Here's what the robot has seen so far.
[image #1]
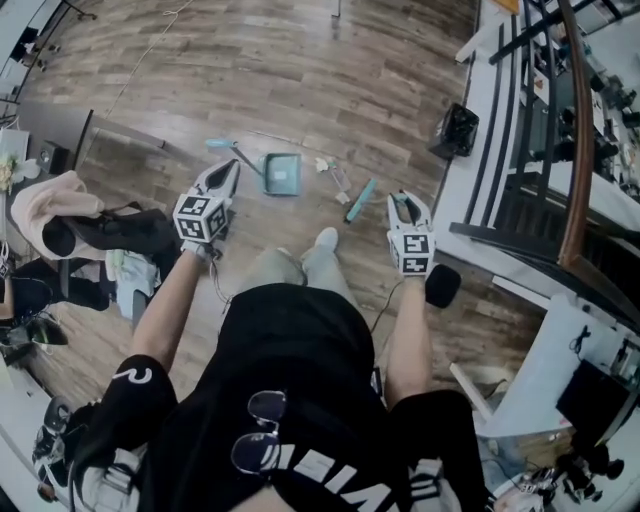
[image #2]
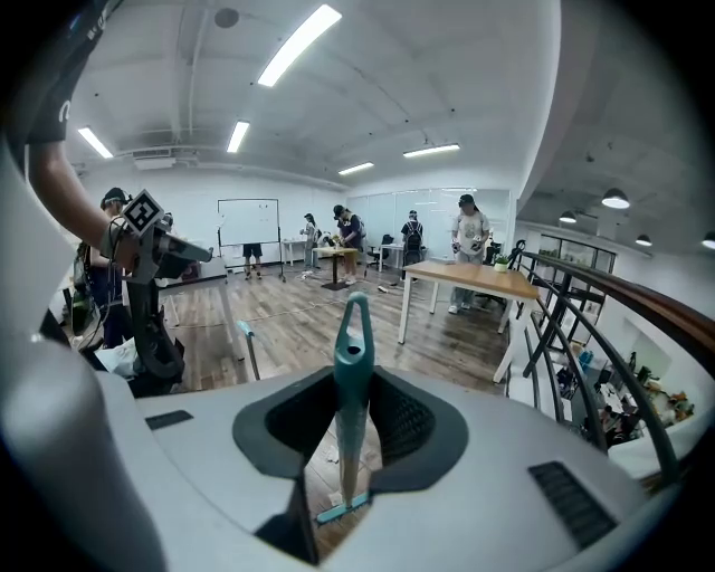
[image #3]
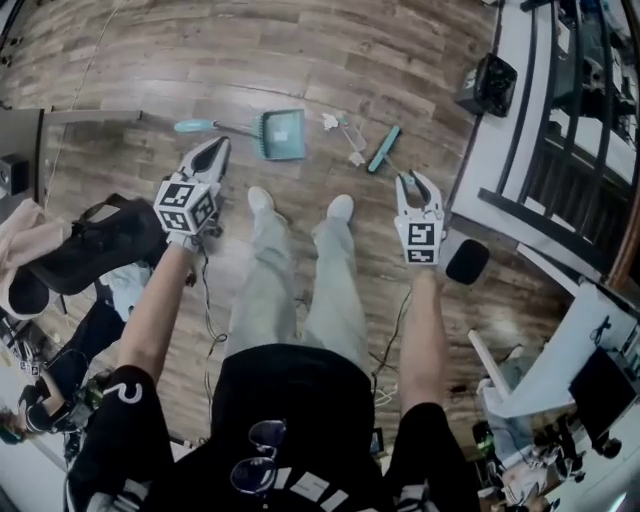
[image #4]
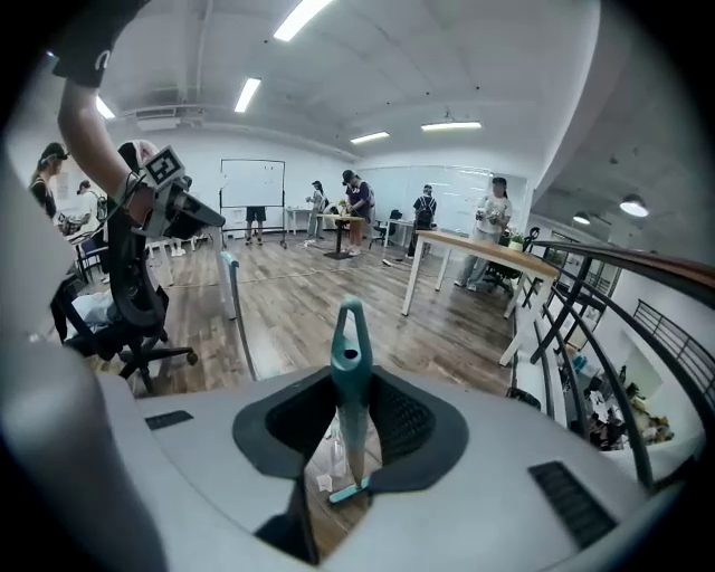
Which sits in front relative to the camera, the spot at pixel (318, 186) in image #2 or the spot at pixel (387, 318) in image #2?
the spot at pixel (387, 318) in image #2
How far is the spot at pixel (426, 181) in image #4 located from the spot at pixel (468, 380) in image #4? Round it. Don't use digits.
four hundred seventy-eight centimetres
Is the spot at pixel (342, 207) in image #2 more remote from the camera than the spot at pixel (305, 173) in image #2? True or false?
false
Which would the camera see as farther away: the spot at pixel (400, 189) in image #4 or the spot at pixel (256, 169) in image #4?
the spot at pixel (400, 189) in image #4
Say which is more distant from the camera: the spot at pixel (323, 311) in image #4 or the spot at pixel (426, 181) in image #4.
the spot at pixel (426, 181) in image #4
